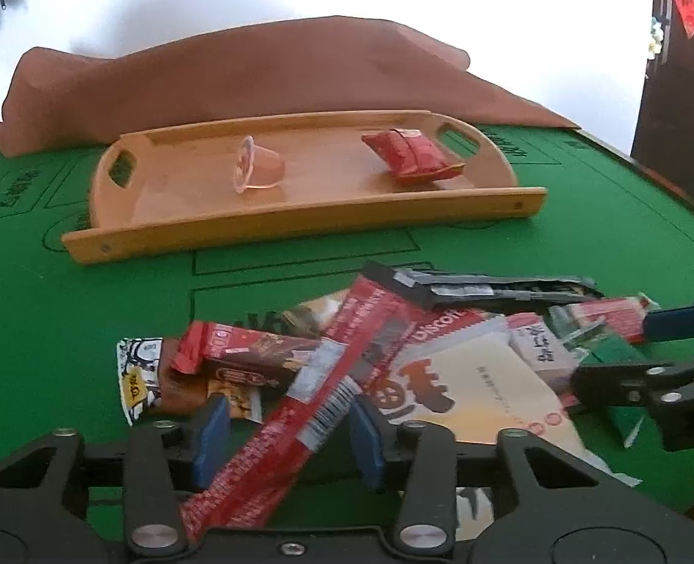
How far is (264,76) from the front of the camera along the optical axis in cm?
56.3

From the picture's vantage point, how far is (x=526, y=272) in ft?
0.998

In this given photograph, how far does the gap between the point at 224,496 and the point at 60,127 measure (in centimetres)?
56.4

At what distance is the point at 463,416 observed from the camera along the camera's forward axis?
0.168m

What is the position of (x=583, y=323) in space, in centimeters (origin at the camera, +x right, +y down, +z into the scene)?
(14.3, 2.4, 24.7)

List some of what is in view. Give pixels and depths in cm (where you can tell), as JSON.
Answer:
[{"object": "long red stick packet", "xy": [338, 360], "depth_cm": 15.3}, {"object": "wooden tray", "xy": [295, 226], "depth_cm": 31.7}, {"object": "brown cloth", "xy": [264, 73], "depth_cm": 56.4}, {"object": "red pouch", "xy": [411, 152], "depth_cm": 37.3}, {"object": "clear jelly cup", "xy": [258, 168]}]

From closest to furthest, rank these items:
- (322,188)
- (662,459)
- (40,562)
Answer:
(40,562) → (662,459) → (322,188)

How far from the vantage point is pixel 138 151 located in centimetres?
42.4

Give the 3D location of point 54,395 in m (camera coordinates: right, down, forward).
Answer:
(-0.148, 0.059, 0.194)

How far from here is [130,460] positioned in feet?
0.254

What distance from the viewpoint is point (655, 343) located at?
0.243m

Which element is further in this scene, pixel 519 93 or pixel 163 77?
pixel 519 93

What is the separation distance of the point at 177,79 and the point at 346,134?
23.7cm

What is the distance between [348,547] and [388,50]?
704 mm

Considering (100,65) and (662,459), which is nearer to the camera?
(662,459)

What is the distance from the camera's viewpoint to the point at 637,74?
1171 mm

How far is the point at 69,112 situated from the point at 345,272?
1.489 ft

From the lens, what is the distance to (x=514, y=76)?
1.108m
